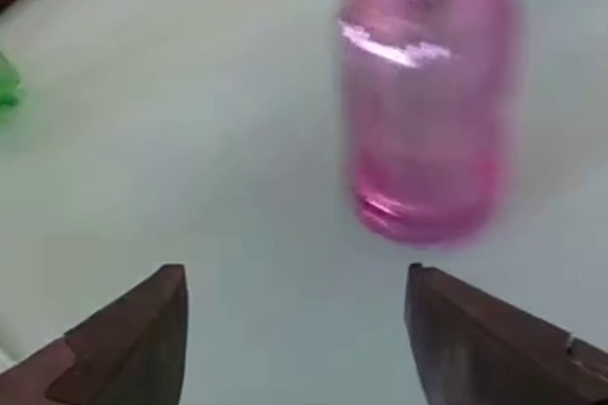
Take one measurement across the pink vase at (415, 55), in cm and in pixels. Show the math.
Physical size ≈ 5.7 cm
Opposite edges: (340, 55), (515, 55)
Apparent size = 515 − 340 = 175 px
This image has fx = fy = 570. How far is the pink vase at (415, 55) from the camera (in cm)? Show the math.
Distance from the camera = focal length × physical size ÷ apparent size = 570 × 5.7 ÷ 175 = 18.6 cm
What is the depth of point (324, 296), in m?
0.23
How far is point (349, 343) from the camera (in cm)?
21.4
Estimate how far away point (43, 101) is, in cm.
36.2
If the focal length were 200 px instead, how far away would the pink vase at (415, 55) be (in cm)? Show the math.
Distance from the camera = focal length × physical size ÷ apparent size = 200 × 5.7 ÷ 175 = 6.5 cm
